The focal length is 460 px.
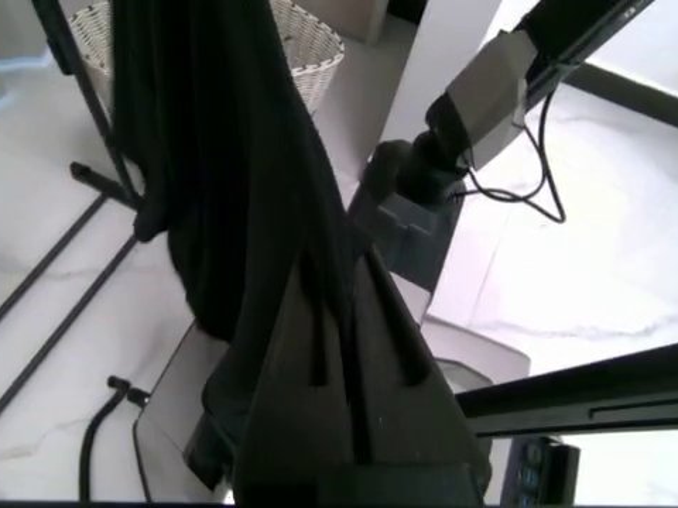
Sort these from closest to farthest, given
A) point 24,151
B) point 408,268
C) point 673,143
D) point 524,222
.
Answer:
point 408,268 → point 24,151 → point 524,222 → point 673,143

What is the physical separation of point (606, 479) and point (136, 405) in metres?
1.078

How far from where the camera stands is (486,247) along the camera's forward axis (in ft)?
4.338

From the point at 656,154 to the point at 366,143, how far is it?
3.390 feet

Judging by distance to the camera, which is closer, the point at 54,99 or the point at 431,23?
the point at 431,23

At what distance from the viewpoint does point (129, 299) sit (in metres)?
1.024

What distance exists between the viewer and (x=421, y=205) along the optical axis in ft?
2.180

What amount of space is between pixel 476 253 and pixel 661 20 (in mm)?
971

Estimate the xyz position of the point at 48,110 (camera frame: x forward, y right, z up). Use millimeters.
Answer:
(1203, -817, 404)

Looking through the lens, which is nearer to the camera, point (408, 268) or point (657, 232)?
point (408, 268)

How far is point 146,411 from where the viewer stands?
0.703m

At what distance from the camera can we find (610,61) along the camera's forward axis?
1.659m

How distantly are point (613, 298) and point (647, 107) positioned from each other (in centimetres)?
80.3

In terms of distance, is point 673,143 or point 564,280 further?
point 673,143

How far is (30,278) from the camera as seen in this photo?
997mm

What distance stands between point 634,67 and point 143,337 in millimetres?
1784

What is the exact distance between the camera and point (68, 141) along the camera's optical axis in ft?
3.867

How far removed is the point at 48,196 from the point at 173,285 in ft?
1.358

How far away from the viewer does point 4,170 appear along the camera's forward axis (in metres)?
1.101

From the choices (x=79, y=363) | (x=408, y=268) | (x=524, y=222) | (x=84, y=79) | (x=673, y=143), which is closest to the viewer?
(x=408, y=268)

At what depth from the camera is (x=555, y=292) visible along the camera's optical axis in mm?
1312

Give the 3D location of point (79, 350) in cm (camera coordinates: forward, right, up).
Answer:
(95.0, -57.2, -21.4)

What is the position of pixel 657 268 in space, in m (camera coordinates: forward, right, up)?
(1.441, 0.932, -0.044)
